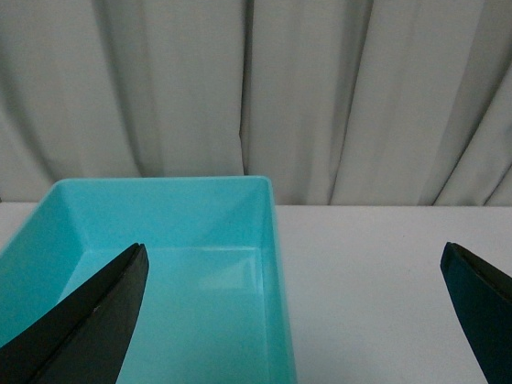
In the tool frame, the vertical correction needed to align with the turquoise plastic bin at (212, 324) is 24.7 cm down.
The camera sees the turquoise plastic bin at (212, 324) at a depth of 36.4 cm.
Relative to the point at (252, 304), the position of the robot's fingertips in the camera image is higher.
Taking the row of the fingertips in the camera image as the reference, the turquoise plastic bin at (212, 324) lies below it.
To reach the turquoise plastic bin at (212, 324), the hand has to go left.
